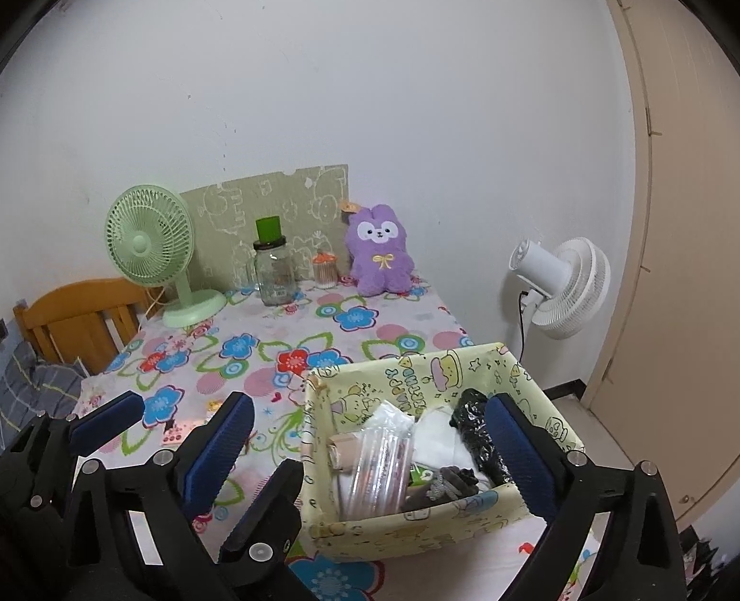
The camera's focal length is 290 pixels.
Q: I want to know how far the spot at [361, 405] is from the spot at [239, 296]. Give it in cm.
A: It comes to 52.8 cm.
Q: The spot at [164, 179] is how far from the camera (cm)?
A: That's 57.9 cm.
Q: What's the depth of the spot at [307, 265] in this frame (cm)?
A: Approximately 74.1 cm.
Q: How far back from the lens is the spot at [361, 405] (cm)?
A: The camera is 27.4 cm from the spot at [361, 405].
